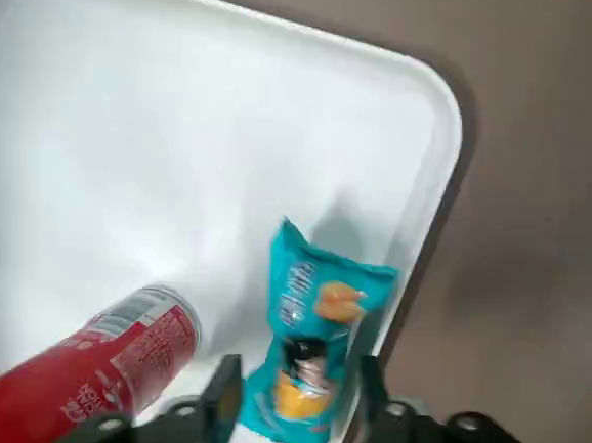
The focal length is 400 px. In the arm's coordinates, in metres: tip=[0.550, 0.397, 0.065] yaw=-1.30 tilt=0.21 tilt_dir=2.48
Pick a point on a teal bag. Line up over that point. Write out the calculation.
Teal bag: pixel (321, 293)
Going straight down, the gripper lands at: (309, 353)
Gap right in the picture ~ 0.004 m
Gap up in the picture ~ 0.026 m
Picture right, in the arm's axes = (cos(yaw), sin(yaw)) = (cos(-1.30), sin(-1.30)) = (0.267, -0.964)
Picture up, in the arm's axes = (-sin(yaw), cos(yaw)) = (0.964, 0.267)
Move = gap right * picture right + gap up * picture up = 0.004 * (0.267, -0.964) + 0.026 * (0.964, 0.267) = (0.026, 0.003) m
New position = tip + move = (0.550, 0.397) + (0.026, 0.003) = (0.576, 0.400) m
Distance to move = sqrt(0.026**2 + 0.003**2) = 0.026 m
Lined up to begin with (within 0.02 m)? 0.026 >= 0.02, so no
